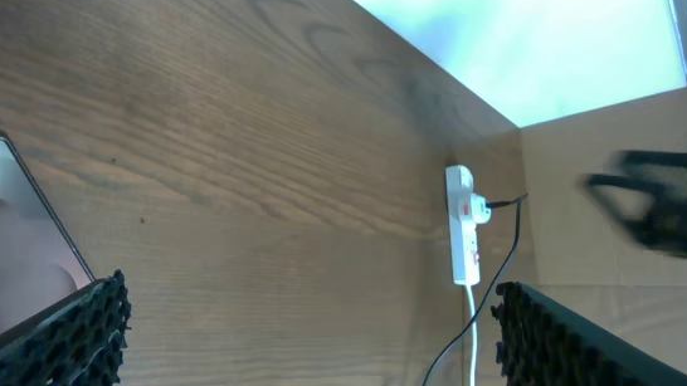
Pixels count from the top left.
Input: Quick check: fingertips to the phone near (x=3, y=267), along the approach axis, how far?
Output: approx. 13.0 cm
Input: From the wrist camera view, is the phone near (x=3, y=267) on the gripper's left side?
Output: yes
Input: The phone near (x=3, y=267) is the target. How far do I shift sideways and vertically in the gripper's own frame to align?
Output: 20.4 cm left; 10.2 cm down
